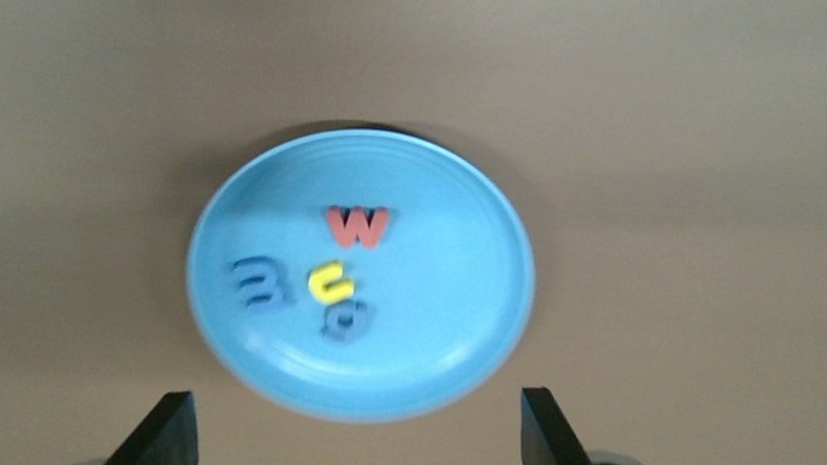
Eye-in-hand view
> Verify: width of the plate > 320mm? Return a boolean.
false
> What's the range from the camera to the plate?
334mm
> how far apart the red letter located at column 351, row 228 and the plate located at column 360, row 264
27mm
